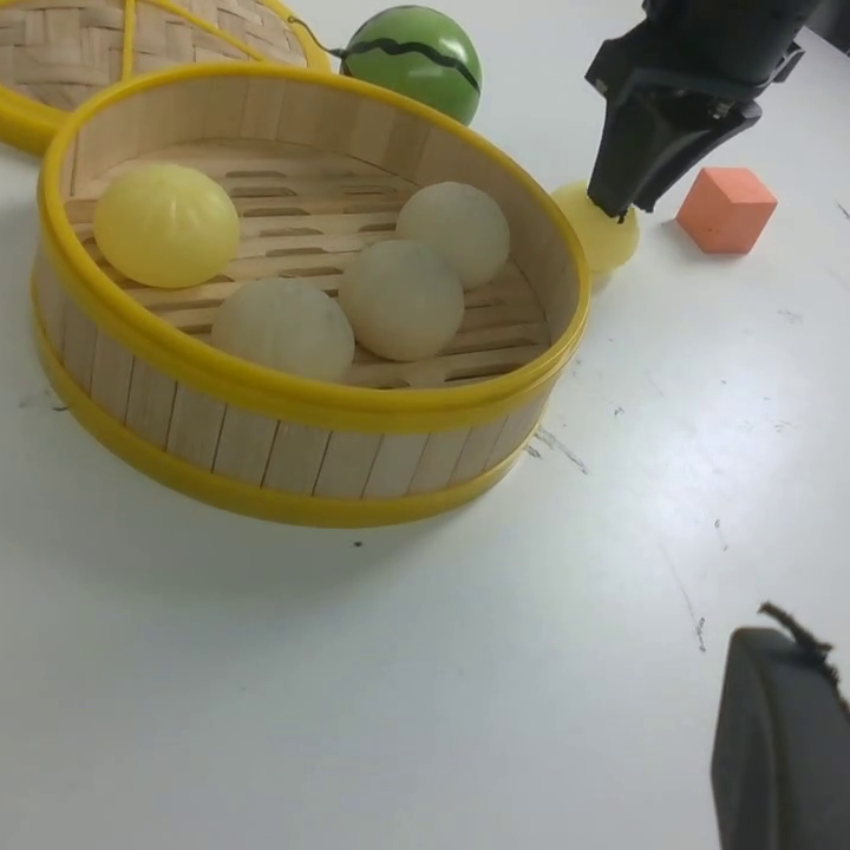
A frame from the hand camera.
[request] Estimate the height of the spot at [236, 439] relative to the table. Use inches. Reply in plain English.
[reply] It's 1.4 inches up.
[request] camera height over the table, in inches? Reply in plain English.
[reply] The camera is at 12.0 inches.
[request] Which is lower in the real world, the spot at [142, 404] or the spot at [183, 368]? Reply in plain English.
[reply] It's the spot at [142, 404].
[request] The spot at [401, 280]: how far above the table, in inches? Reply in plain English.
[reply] It's 2.4 inches up.
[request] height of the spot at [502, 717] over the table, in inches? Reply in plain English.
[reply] Its height is 0.0 inches.
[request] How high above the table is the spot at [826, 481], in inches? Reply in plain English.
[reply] Its height is 0.0 inches.
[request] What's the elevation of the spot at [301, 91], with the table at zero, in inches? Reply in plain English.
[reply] Its height is 2.2 inches.
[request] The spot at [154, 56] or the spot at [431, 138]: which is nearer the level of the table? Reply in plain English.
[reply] It's the spot at [154, 56].
